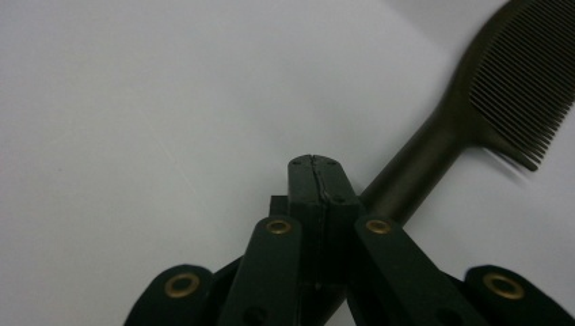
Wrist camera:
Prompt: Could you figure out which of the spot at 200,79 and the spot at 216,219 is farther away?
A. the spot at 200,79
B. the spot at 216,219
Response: A

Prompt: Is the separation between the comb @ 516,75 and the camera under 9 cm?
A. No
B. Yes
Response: A

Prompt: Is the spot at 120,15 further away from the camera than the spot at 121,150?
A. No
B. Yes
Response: B

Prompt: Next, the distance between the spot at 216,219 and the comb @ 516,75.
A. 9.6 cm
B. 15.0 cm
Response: B

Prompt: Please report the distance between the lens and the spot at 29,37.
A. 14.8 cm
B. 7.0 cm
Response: A

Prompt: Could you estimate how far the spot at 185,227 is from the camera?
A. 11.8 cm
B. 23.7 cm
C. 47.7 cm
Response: A

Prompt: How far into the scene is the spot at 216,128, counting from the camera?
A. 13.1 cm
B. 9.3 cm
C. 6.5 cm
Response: A

